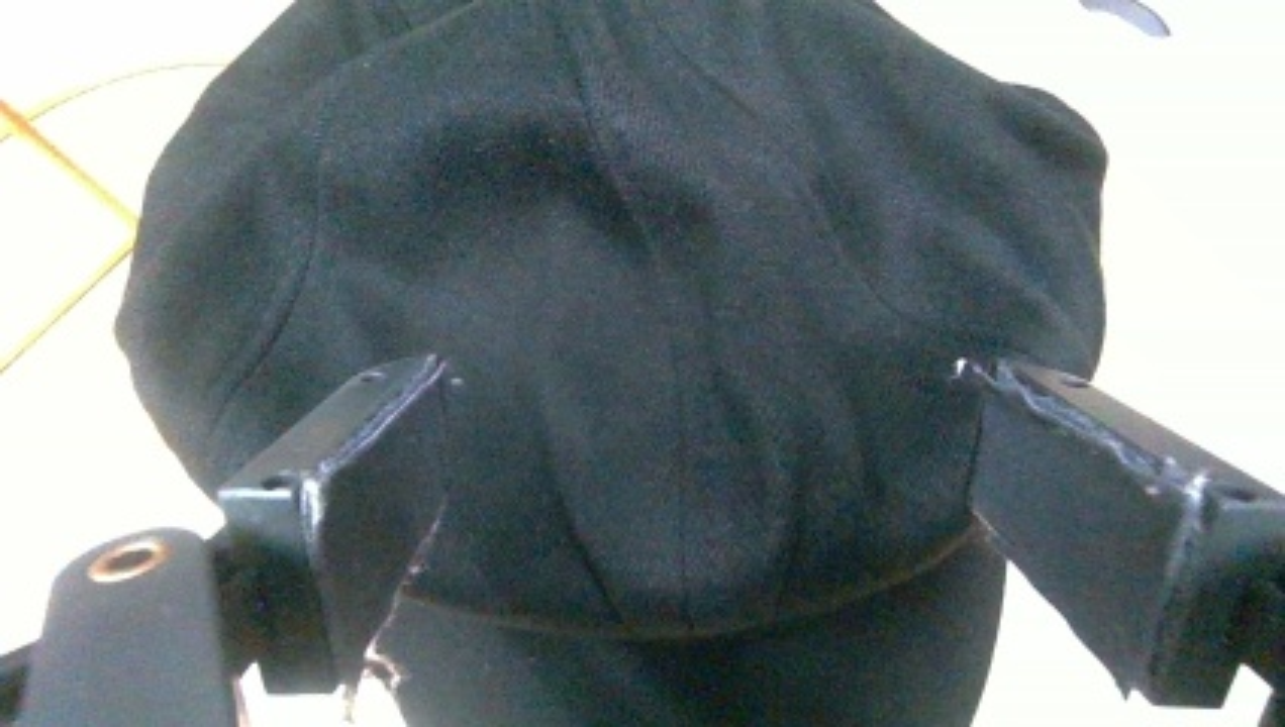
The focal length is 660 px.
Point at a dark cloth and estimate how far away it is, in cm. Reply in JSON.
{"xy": [701, 210], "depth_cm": 13.2}
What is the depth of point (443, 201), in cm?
13.4
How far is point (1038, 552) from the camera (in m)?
0.080
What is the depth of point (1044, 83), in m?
0.247
